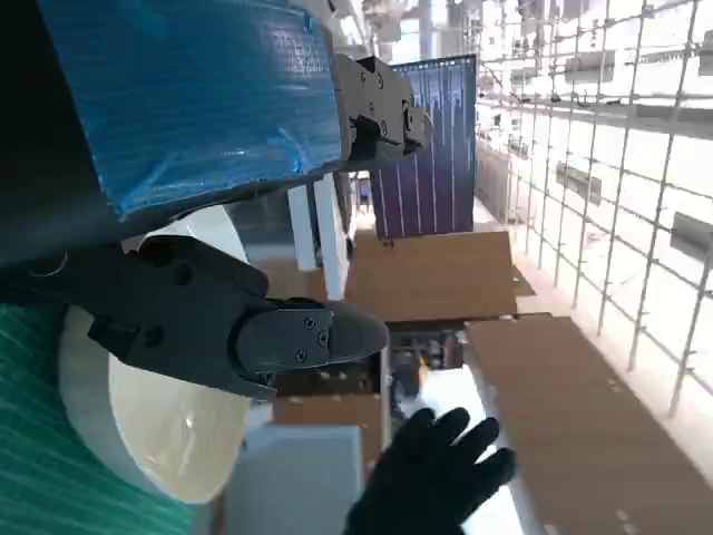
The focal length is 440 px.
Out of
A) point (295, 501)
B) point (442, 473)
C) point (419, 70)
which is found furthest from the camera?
point (419, 70)

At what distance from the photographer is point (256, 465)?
100.8 centimetres

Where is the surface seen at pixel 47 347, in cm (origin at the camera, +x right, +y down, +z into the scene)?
(-17.7, 4.4, 24.9)

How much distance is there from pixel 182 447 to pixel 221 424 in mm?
42

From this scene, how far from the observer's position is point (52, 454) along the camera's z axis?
0.803 feet

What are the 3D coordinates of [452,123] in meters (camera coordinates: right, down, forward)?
(0.349, -0.524, 1.553)

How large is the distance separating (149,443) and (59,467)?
9.0 centimetres

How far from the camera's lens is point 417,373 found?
8.910 ft

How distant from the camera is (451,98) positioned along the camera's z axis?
149.2 centimetres

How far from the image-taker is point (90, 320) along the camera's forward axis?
250 mm

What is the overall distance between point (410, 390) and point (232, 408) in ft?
7.814

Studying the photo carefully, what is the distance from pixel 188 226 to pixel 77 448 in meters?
0.197

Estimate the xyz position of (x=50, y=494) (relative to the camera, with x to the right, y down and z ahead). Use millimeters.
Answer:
(-169, 124, 240)

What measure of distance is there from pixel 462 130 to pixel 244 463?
4.187ft

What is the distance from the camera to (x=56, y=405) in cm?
25.0

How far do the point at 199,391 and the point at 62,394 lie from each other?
173mm

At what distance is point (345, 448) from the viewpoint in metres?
1.010

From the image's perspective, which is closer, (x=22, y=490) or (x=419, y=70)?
(x=22, y=490)

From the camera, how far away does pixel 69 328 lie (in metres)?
0.253

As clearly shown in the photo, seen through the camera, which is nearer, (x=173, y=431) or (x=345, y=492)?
(x=173, y=431)

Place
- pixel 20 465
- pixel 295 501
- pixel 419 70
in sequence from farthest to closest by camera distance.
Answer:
pixel 419 70 > pixel 295 501 > pixel 20 465

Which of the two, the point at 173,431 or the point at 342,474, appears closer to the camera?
the point at 173,431

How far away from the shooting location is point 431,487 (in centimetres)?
32.2
